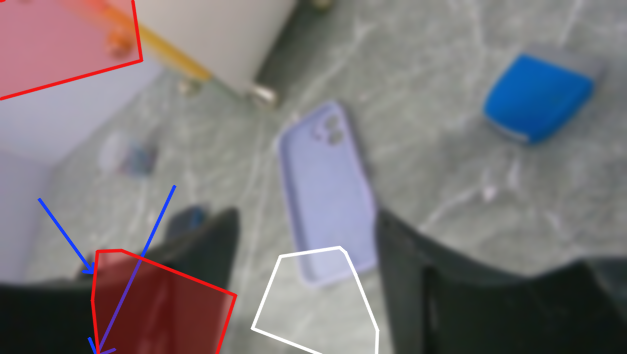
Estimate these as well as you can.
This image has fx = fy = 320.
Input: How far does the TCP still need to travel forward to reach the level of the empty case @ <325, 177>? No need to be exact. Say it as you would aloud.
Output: Ninety-seven millimetres
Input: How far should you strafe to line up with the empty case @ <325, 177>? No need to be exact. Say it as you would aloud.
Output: Right by eleven millimetres
